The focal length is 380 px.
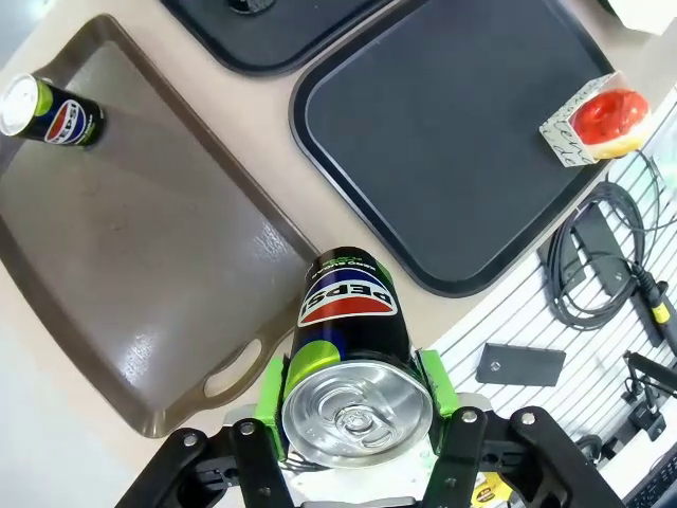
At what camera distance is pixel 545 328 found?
21.38 inches

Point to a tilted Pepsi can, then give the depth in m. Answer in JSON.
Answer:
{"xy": [349, 340], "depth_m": 0.127}

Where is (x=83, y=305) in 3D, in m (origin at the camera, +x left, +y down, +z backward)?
(0.286, 0.035, -0.347)

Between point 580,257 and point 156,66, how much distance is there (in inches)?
24.58

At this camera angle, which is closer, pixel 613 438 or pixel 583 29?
pixel 583 29

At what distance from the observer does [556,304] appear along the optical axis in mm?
520

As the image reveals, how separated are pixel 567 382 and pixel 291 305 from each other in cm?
50.7

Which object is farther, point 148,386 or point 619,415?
point 619,415

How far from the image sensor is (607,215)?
513mm

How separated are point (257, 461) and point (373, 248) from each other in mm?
283

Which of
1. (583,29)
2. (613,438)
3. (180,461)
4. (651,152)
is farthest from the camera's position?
(613,438)

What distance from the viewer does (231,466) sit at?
0.306 feet

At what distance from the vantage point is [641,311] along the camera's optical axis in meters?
0.554

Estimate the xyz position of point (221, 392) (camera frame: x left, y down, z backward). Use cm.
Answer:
(12.6, 12.0, -35.9)

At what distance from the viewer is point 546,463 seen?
0.077 metres

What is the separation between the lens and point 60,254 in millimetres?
335

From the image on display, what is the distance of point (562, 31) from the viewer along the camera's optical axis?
32.0 centimetres

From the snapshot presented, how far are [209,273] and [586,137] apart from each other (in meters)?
0.379
